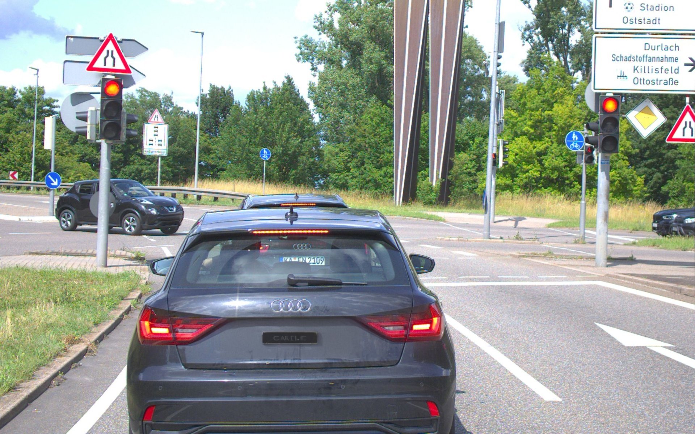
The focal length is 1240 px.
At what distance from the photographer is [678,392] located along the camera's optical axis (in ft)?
31.3

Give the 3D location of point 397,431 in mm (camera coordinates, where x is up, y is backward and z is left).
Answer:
(-1058, -6030, -255)

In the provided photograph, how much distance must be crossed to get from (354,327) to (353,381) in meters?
0.26

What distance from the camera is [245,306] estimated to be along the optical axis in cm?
599

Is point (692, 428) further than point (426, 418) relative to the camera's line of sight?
Yes

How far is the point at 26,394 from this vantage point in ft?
29.2

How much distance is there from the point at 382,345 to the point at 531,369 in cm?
480

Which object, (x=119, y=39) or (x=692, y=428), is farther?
(x=119, y=39)

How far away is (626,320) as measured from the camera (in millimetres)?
14368

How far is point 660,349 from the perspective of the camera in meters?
11.9

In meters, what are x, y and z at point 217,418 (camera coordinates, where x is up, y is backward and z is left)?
(-1.01, -6.09, 0.63)

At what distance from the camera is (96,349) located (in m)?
11.5

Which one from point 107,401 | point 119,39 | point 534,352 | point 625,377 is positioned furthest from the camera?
point 119,39

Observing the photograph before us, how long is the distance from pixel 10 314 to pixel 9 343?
237 cm

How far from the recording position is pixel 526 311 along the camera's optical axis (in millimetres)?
15383

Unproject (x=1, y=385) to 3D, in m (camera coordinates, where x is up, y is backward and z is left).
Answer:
(-1.22, -8.78, 2.43)

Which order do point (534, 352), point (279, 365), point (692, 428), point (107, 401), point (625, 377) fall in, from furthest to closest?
point (534, 352), point (625, 377), point (107, 401), point (692, 428), point (279, 365)

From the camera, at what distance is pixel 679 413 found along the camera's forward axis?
340 inches

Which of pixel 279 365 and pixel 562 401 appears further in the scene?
pixel 562 401

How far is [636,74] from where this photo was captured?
78.0 feet

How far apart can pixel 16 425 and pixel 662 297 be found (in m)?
11.3

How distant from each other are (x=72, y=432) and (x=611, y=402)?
3765 millimetres

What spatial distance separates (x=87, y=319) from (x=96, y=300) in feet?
7.09
